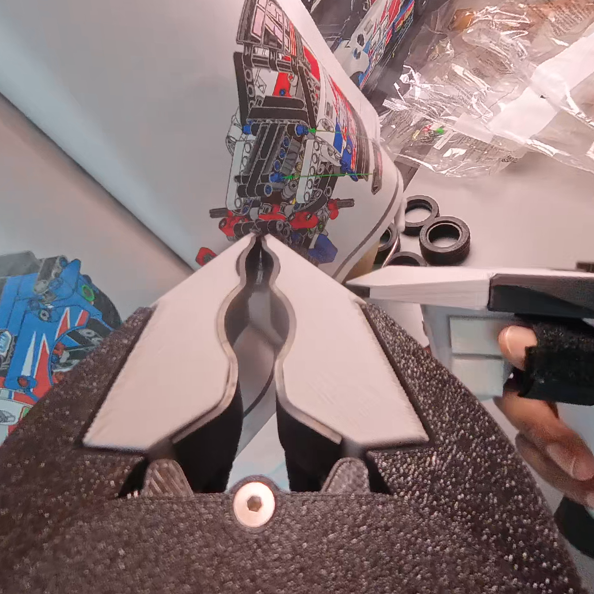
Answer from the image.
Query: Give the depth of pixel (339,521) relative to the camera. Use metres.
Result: 0.053 metres
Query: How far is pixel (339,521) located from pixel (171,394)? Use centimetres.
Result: 3.9 centimetres
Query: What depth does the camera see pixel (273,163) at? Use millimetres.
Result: 148 millimetres
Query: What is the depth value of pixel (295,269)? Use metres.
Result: 0.112 metres
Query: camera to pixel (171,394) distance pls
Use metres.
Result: 0.072 metres
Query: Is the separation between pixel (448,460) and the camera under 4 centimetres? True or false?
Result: false
